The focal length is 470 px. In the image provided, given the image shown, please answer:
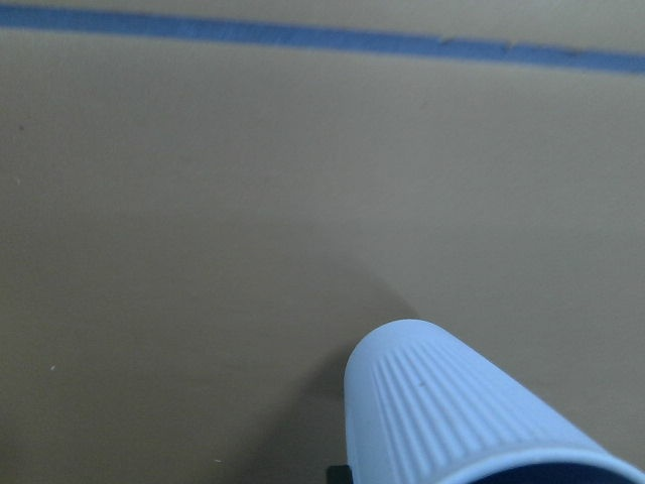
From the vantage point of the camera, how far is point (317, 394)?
0.753 ft

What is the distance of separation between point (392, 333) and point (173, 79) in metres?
0.150

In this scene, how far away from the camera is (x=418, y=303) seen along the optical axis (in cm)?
23.0

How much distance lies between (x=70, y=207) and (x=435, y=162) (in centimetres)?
17.1

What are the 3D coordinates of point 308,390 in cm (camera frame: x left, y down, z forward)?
(0.7, 7.1, 22.9)

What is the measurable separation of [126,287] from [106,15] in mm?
122

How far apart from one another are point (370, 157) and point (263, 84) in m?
0.060

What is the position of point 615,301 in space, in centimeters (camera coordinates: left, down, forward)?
(-14.9, 2.9, 23.8)

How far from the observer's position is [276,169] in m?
0.218

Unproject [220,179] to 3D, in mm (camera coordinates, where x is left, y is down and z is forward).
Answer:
(48, -30, 217)

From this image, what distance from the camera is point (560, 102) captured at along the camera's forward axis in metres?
0.226

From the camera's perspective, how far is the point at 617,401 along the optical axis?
9.57 inches

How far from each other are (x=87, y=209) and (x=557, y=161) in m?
0.224

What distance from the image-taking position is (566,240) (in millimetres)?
233

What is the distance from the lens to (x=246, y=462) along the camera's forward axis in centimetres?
23.0

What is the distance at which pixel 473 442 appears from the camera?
121 millimetres

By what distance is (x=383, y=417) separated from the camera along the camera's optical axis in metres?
0.146

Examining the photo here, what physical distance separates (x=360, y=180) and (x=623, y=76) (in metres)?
0.138

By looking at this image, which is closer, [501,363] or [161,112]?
[161,112]
